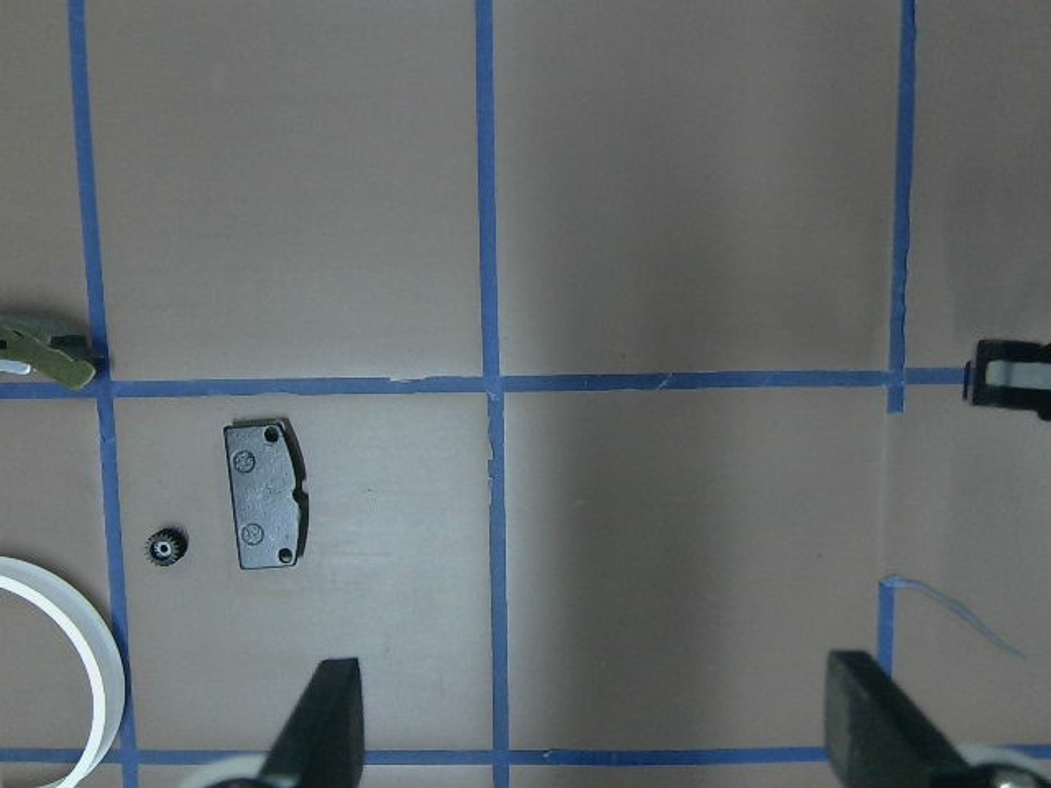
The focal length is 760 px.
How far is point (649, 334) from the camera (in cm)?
45.7
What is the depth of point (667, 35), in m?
0.439
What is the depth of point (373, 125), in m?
0.447
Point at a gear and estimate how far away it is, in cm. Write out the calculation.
Location: (166, 545)
Opposite edges: (149, 556), (185, 537)
Size in pixels = sqrt((185 - 149)^2 + (556 - 537)^2) = 41 px
Actual size ≈ 2.4 cm
Distance from the camera = focal length * actual size / size in pixels = 760 * 2.4 / 41 = 44.5 cm
